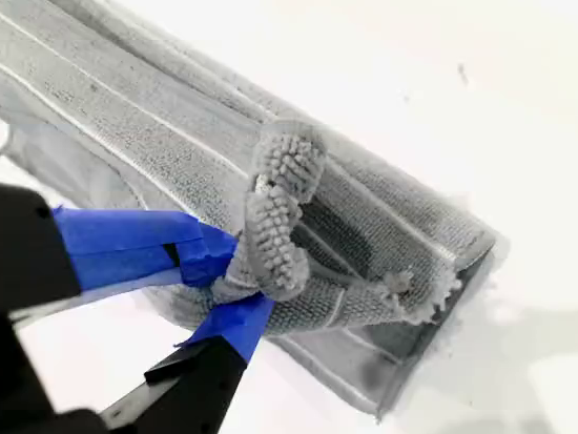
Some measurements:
> Would the surface at (x=546, y=415) be farther from the viewpoint than the surface at (x=252, y=397)? Answer yes or no.
No.
> Is the surface at (x=408, y=66) at less than 3 inches from the camera? Answer yes or no.
No.
> which of the surface at (x=289, y=390) and the surface at (x=452, y=375) does the camera see from farther away
Tell me briefly.
That's the surface at (x=289, y=390).
> Say the depth of the surface at (x=287, y=424). Round it. Tell me briefly.
9 inches.
> What's the depth of the surface at (x=561, y=124) in this frame? Round it. Tell me briefly.
Close to 6 inches.
> How far from the surface at (x=289, y=390) is the surface at (x=452, y=375)? Round it. Tell me briefly.
Just about 3 inches.
> What's the distance between the surface at (x=546, y=415) and the surface at (x=287, y=424)? Round it. Tell me briefly.
Best guess: 4 inches.
